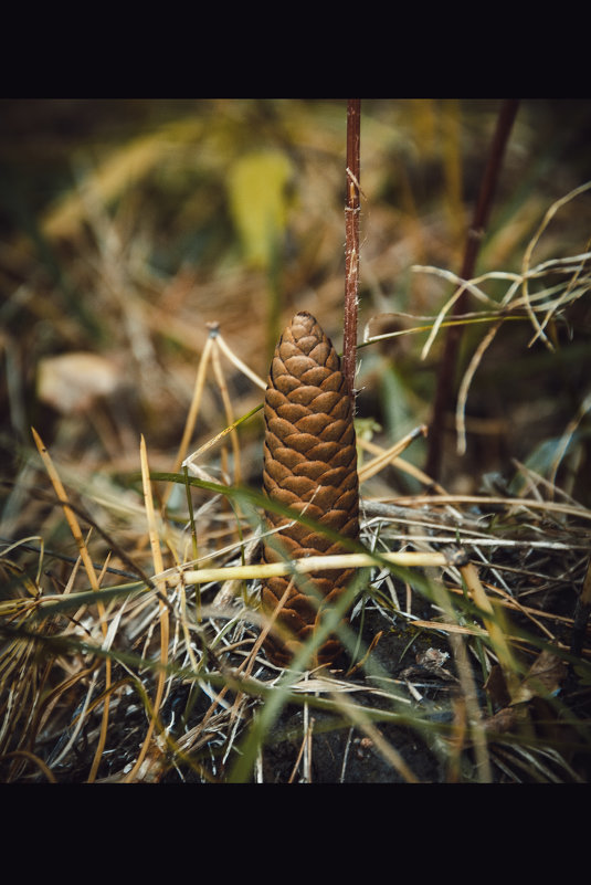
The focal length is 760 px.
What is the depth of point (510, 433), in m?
0.406
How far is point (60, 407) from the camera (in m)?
0.405
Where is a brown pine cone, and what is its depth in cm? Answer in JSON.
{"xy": [308, 480], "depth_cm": 20.7}
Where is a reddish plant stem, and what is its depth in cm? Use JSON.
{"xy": [468, 274], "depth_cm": 30.4}
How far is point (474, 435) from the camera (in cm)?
41.1
